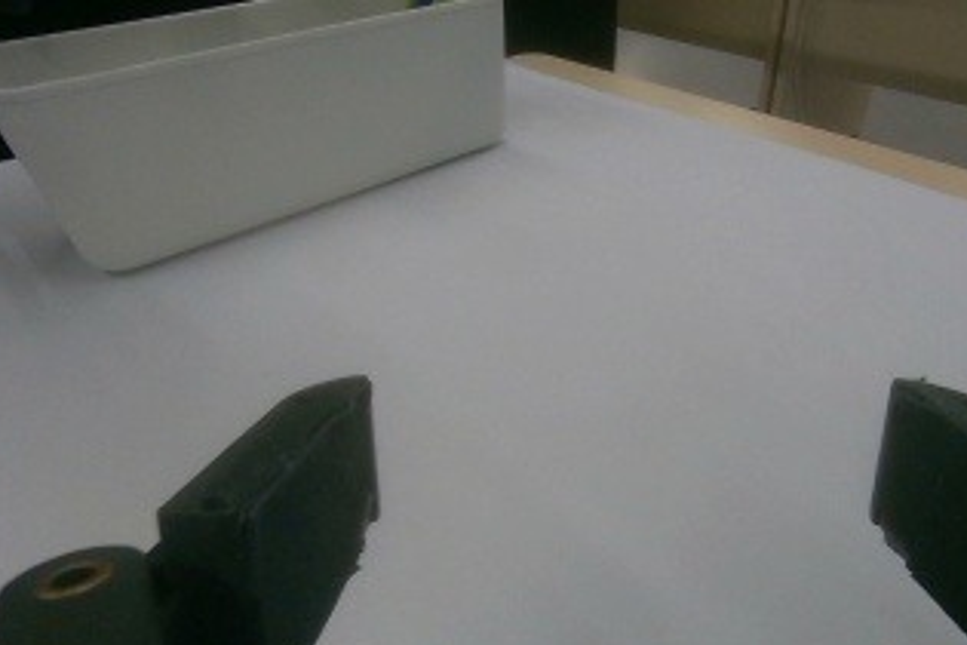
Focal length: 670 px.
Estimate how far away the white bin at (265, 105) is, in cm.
37.3
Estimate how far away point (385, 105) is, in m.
0.41
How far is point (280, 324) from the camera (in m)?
0.32
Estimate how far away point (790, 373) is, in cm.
26.7
